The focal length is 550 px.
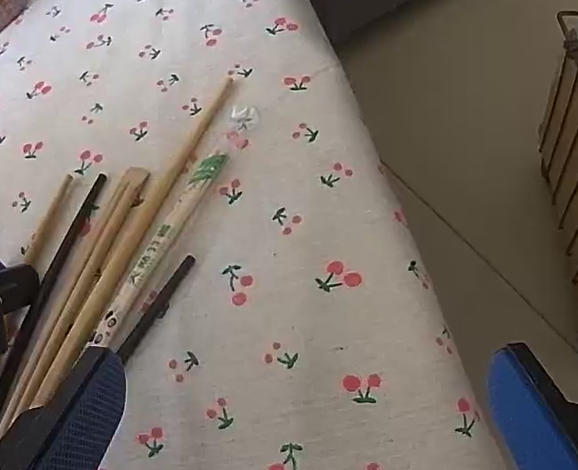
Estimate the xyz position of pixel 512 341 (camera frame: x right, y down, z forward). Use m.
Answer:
(0.217, 0.106, 0.494)

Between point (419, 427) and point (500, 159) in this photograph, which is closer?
point (419, 427)

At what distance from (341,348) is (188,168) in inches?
4.37

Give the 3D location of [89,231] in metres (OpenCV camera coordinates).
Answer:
(-0.094, -0.001, 0.246)

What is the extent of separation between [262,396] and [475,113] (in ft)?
1.670

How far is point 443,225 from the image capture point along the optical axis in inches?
21.82

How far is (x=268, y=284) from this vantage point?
0.217 meters

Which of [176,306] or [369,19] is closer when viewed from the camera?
[176,306]

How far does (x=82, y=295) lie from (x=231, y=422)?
0.088 meters

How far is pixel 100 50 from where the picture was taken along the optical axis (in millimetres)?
301

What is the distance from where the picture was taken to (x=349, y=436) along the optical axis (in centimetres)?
18.5

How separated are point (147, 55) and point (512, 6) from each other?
0.590 meters

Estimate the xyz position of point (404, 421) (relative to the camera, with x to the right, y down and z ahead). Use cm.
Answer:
(4.1, 6.7, 18.5)

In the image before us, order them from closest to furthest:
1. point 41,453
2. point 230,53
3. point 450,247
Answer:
point 41,453, point 230,53, point 450,247

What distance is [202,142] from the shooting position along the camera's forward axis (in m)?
0.258

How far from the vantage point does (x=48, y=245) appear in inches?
9.68

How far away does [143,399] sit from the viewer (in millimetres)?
204

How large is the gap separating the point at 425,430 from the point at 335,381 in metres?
0.038

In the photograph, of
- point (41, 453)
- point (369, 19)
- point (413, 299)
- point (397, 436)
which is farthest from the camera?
point (369, 19)

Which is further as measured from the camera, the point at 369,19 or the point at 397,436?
the point at 369,19

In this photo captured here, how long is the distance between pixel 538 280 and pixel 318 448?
409 mm

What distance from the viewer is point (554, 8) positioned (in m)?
0.667

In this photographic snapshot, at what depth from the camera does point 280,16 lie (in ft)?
0.950
